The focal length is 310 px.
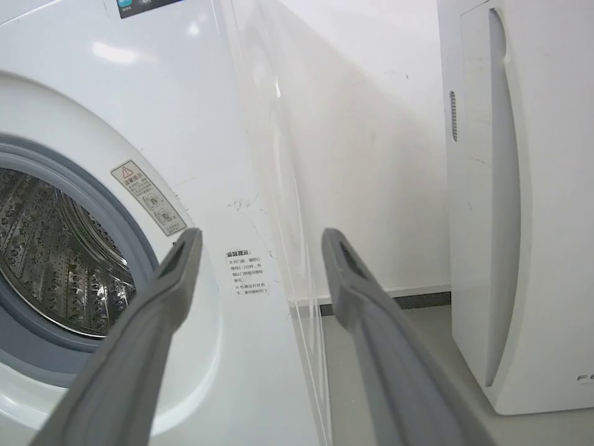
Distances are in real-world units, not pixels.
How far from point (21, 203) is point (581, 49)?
2.872 ft

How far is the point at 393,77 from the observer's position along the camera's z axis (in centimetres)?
68.8

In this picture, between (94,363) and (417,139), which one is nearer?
(94,363)

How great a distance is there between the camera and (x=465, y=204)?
0.549 metres

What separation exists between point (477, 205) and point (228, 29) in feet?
1.507

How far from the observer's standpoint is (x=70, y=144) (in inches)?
10.10

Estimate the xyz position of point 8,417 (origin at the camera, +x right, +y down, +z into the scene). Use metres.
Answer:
(-0.428, 0.293, 0.386)

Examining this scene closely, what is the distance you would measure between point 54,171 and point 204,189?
158mm

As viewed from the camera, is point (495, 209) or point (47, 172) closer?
point (47, 172)

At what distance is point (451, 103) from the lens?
52.5 centimetres

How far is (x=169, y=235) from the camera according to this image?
28.9 cm

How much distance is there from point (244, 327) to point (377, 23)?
66.6 cm

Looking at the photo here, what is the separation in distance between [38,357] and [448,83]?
758mm

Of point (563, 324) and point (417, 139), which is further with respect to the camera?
point (417, 139)

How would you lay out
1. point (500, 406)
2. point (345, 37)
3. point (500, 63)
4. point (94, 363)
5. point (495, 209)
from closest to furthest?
point (94, 363) → point (500, 63) → point (495, 209) → point (500, 406) → point (345, 37)

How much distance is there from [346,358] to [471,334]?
279 mm

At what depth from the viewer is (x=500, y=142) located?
1.407 ft

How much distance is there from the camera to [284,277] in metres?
0.294

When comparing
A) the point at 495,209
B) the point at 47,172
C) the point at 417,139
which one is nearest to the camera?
the point at 47,172

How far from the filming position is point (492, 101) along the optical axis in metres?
0.411

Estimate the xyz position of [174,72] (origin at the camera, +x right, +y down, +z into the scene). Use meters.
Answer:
(-0.093, -0.114, 0.218)

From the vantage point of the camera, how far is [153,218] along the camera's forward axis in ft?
0.926

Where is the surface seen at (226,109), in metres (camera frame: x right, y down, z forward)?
(-0.055, -0.087, 0.228)
